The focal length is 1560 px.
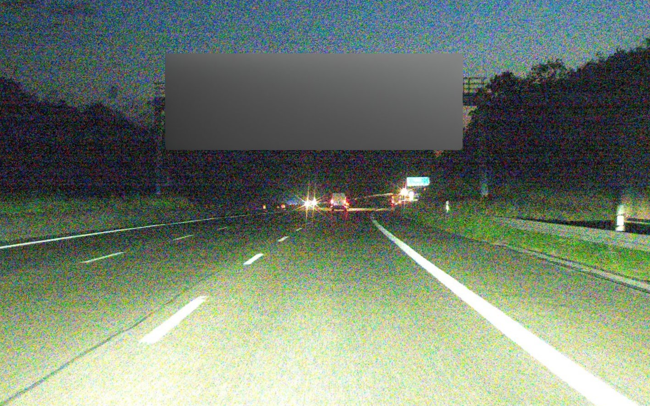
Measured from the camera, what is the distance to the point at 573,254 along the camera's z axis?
121ft

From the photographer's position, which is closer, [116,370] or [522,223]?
[116,370]

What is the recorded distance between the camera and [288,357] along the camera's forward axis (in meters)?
14.7

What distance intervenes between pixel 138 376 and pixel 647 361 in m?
4.79

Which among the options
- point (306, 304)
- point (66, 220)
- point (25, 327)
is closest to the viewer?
point (25, 327)

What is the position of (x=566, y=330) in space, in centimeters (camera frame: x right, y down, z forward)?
(277, 145, 1788)

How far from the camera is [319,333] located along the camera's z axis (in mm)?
17201

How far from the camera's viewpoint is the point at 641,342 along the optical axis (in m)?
16.4

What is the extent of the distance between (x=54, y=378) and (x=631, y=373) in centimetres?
494

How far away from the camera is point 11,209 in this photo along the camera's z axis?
48257 millimetres

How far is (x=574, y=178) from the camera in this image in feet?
219

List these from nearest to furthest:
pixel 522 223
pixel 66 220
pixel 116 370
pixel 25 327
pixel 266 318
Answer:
pixel 116 370 → pixel 25 327 → pixel 266 318 → pixel 522 223 → pixel 66 220

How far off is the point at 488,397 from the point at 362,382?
1.23m

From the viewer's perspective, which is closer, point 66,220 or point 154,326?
point 154,326

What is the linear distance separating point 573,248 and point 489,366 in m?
24.7

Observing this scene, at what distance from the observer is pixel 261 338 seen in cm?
1651

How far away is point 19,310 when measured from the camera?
19812 mm

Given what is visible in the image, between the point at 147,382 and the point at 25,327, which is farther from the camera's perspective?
the point at 25,327

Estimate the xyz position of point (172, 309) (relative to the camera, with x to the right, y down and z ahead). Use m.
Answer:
(-1.98, 1.38, 20.31)

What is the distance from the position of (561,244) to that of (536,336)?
77.4 feet

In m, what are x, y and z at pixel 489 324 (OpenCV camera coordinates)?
(1.95, 1.43, 18.47)

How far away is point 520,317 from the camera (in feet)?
63.5

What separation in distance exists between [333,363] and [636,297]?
10.8m
